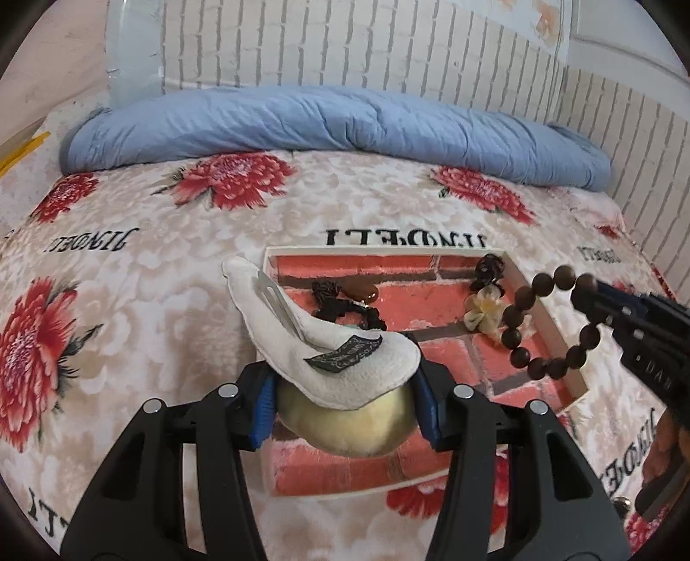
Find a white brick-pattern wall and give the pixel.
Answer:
[345, 39]

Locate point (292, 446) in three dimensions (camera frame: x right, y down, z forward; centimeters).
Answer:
(-4.0, 13.1, 17.0)

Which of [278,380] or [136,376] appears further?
[136,376]

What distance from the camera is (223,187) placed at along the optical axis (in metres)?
0.437

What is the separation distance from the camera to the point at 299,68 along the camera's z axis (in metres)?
0.771

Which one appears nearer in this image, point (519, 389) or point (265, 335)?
point (265, 335)

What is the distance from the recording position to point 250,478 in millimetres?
145

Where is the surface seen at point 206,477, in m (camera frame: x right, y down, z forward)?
(-0.032, 0.046, 0.042)

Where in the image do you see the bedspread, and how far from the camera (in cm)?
(129,258), 28.6 cm

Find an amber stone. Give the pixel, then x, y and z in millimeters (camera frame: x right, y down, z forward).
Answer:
[361, 291], at (18, 18, 289)

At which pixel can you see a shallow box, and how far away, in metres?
(556, 345), 0.245 metres

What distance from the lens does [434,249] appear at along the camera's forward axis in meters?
0.325

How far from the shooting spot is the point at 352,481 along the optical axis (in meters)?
0.155

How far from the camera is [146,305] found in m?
0.241

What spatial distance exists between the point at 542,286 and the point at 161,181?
65.3 centimetres

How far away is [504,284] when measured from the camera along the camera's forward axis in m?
0.339

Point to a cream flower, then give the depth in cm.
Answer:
[482,302], 28.1 cm

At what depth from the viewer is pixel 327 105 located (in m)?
0.562

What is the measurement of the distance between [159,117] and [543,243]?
971 millimetres

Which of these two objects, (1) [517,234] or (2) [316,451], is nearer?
(2) [316,451]

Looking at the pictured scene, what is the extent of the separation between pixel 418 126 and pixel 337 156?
23.8cm

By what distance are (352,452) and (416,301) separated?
23.3 centimetres

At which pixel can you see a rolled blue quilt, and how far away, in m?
(337,125), 0.573 m
